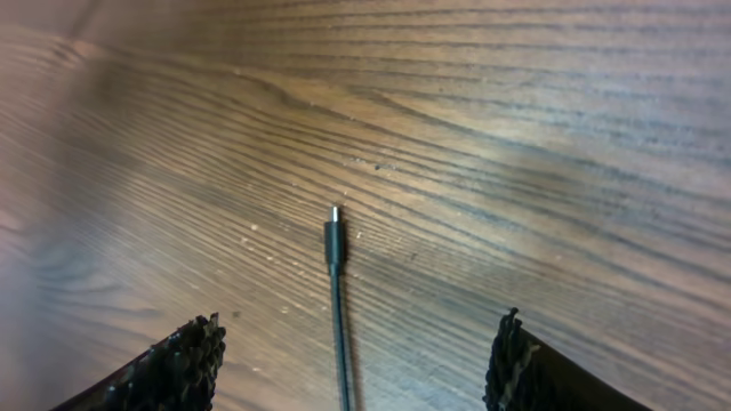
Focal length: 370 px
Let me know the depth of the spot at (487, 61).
I'd say 152 millimeters.
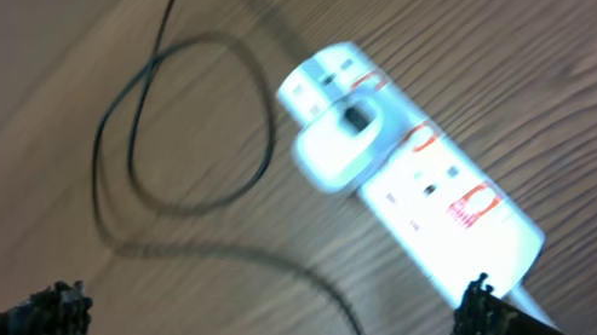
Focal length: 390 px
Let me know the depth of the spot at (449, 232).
I'd say 245 millimeters.
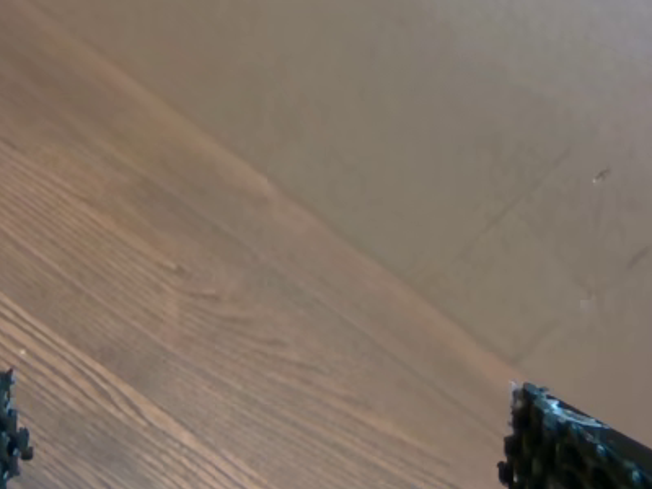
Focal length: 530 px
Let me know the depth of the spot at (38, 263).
I'd say 307 millimeters.
